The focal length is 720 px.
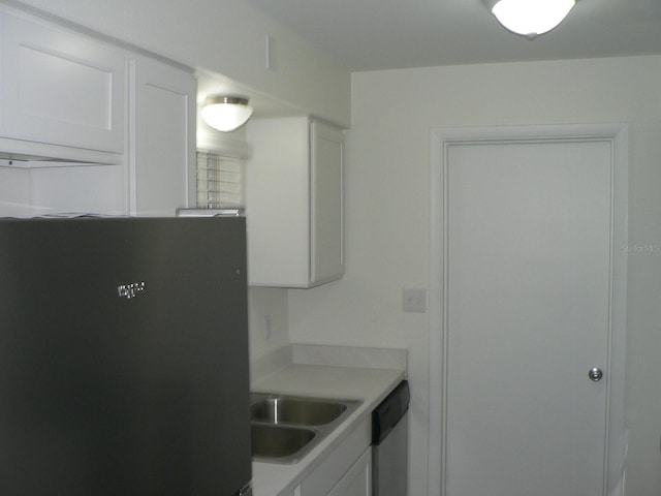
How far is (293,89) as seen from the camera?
9.50 feet

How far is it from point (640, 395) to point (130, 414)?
2.94m

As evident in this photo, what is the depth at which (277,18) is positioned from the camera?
266cm

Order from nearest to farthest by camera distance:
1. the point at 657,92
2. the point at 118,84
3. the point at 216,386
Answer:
the point at 216,386, the point at 118,84, the point at 657,92

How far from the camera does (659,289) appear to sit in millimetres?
3318

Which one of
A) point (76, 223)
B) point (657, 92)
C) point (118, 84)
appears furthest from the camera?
point (657, 92)

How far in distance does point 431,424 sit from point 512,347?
56 cm

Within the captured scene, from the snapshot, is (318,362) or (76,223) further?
(318,362)

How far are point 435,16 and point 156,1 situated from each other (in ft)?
3.70

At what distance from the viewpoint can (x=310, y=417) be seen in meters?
3.10

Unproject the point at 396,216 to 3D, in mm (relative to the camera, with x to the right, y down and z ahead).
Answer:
(330, -159, 3637)

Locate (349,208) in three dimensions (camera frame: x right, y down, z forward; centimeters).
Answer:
(10, -20, 371)

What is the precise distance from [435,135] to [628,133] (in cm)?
89

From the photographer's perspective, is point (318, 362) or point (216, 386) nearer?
point (216, 386)

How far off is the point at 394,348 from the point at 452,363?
12.0 inches

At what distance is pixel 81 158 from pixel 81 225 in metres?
0.76

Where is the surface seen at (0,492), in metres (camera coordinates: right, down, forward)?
(-0.36, 0.26, 0.78)

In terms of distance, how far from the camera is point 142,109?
72.6 inches

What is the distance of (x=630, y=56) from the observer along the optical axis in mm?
3291

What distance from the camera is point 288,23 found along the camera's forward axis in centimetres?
272

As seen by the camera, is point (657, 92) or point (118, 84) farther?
point (657, 92)

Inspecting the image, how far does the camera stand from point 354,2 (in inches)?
96.3

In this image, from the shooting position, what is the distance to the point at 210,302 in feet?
4.10
